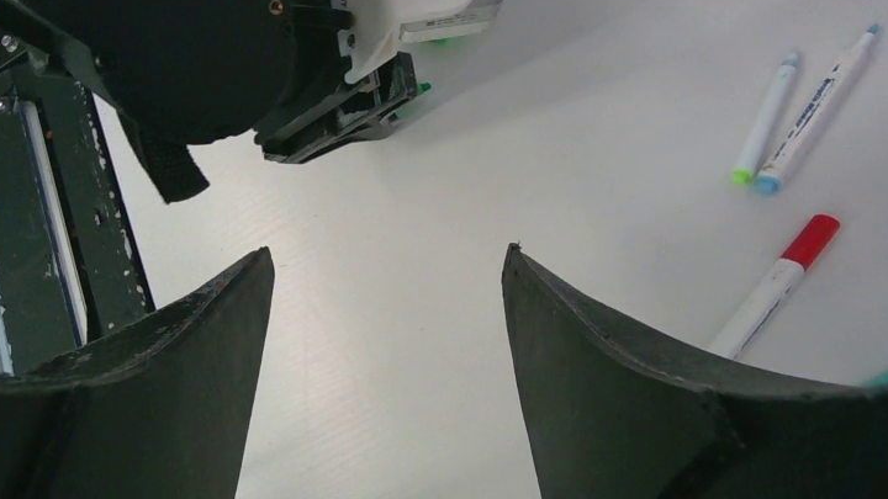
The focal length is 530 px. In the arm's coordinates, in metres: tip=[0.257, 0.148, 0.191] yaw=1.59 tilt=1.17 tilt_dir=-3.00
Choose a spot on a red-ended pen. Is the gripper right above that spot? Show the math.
Red-ended pen: pixel (812, 240)
Where the gripper would land: (467, 307)
Offset right in the picture ≈ 0.180 m
Offset up in the picture ≈ 0.030 m
Picture right, in the arm's axes = (cos(yaw), sin(yaw)) = (cos(1.59), sin(1.59)) = (-0.019, 1.000)
Picture up, in the arm's axes = (-sin(yaw), cos(yaw)) = (-1.000, -0.019)
Move = offset right × picture right + offset up × picture up = 0.180 × (-0.019, 1.000) + 0.030 × (-1.000, -0.019) = (-0.033, 0.179) m
Goal = tip + move = (0.257, 0.148) + (-0.033, 0.179) = (0.224, 0.327) m
Distance to move = √((-0.033)² + 0.179²) = 0.182 m
Lined up (within 0.02 m)? 0.182 ≥ 0.02, so no
